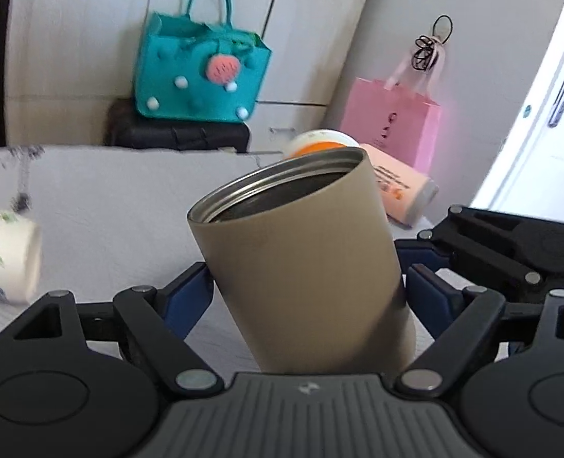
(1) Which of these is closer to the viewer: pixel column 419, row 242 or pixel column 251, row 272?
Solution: Pixel column 251, row 272
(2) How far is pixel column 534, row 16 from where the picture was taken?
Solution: 63.6 centimeters
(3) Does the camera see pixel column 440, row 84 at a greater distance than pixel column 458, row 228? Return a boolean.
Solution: True
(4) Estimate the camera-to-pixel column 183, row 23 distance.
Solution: 76.7 centimeters
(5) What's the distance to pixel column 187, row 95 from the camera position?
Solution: 79.0 centimeters
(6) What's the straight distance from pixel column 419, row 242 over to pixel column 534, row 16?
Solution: 83.6 centimeters
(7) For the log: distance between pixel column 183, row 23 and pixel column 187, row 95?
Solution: 17.7 centimeters
